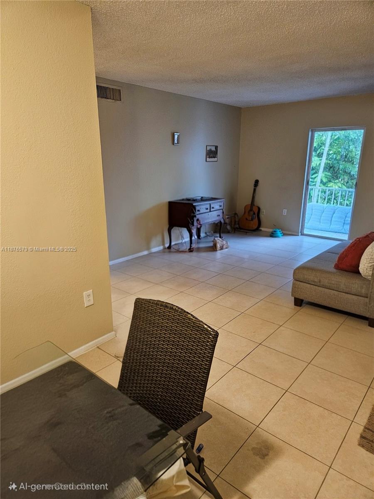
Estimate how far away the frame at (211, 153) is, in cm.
612.5
